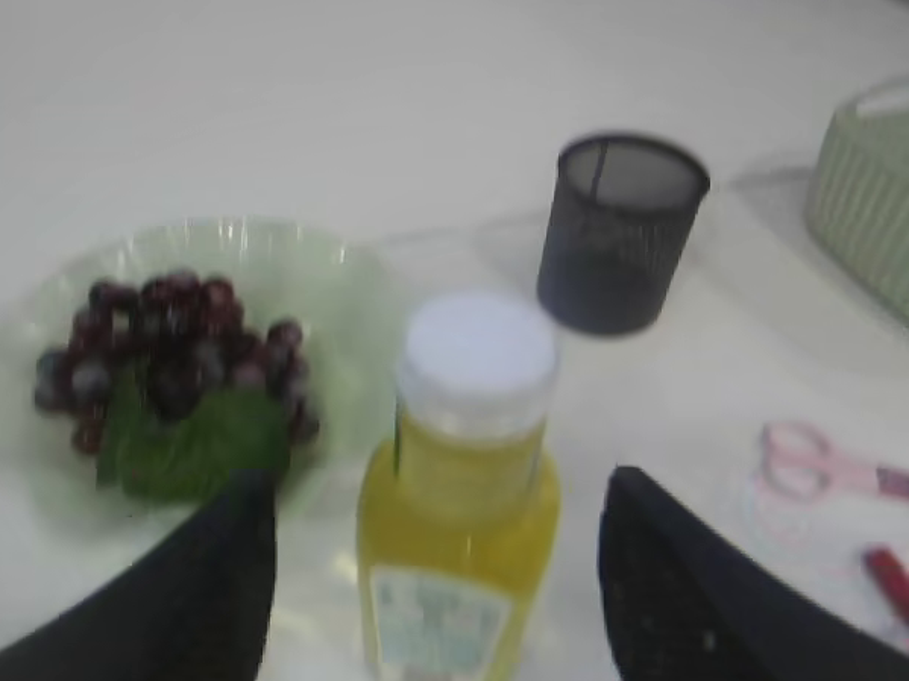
Nearest to the fingers out of the bottle seen at x=463, y=508 and the plate seen at x=334, y=279?
the bottle
